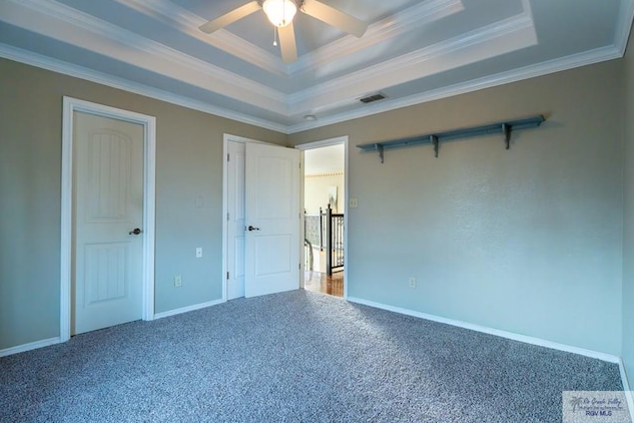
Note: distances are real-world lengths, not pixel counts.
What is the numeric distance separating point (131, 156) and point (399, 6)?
2.81 meters

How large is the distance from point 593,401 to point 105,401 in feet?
9.51

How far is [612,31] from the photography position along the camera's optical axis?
2.18 metres

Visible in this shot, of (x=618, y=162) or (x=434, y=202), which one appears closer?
(x=618, y=162)

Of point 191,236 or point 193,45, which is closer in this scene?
point 193,45

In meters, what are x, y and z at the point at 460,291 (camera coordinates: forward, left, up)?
(3.06, -1.41, -0.78)

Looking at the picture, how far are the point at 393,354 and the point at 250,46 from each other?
3.02 metres

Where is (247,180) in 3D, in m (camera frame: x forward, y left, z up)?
(4.05, 0.90, 0.40)

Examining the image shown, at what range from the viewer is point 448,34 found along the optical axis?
2586mm

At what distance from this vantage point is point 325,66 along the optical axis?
323 centimetres

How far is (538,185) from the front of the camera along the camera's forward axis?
8.73ft

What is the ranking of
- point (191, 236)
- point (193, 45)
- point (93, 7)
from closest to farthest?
point (93, 7)
point (193, 45)
point (191, 236)

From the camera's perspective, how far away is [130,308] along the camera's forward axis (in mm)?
3150

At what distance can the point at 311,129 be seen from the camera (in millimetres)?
4373

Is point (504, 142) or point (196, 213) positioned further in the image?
point (196, 213)

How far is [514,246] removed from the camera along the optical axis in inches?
109

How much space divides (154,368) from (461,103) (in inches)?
137

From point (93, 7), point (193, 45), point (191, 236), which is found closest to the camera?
point (93, 7)

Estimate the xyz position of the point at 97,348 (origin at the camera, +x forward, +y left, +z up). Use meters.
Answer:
(2.53, 1.78, -1.11)

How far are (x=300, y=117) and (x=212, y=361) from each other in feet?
9.92

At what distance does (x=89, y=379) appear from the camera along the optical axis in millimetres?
2068

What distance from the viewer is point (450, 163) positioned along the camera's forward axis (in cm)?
313

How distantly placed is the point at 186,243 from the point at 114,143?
4.03ft
